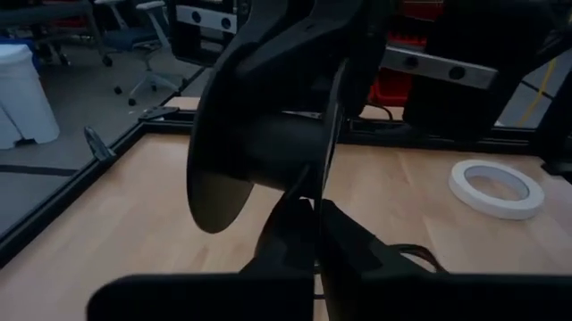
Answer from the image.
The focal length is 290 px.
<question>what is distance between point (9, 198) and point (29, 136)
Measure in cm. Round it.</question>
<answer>62 centimetres</answer>
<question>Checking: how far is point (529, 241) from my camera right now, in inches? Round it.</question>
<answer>13 inches</answer>
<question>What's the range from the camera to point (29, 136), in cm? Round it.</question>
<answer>193 centimetres</answer>
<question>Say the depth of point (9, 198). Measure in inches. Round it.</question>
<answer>60 inches</answer>
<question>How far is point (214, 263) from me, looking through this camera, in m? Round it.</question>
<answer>0.32 metres</answer>
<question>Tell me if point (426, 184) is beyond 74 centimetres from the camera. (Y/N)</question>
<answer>N</answer>
